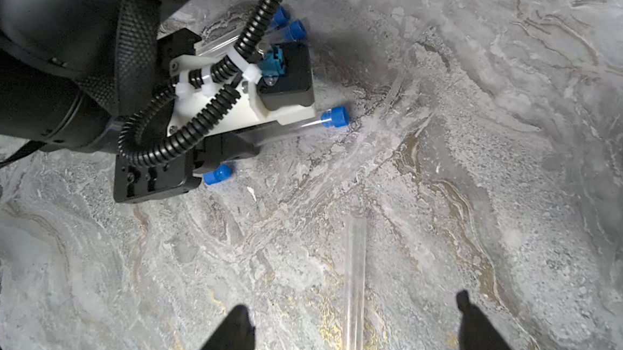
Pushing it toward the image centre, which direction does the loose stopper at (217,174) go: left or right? right
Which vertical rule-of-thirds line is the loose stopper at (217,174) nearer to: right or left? left
